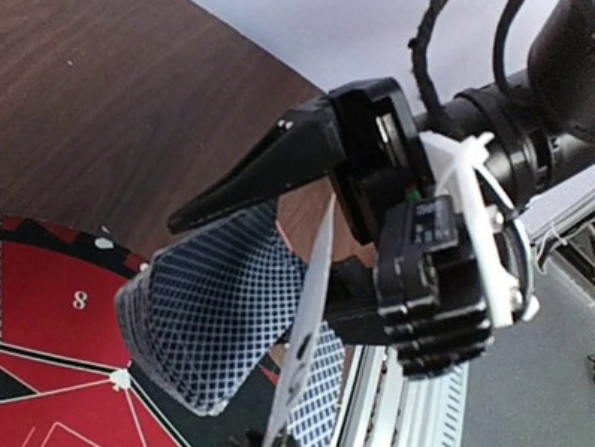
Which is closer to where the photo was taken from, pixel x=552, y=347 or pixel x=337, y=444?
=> pixel x=337, y=444
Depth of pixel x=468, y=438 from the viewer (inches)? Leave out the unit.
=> 18.6
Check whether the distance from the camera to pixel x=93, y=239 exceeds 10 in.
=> Yes.
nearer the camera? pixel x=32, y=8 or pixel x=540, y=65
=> pixel x=540, y=65
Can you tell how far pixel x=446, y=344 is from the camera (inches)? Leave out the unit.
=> 4.3
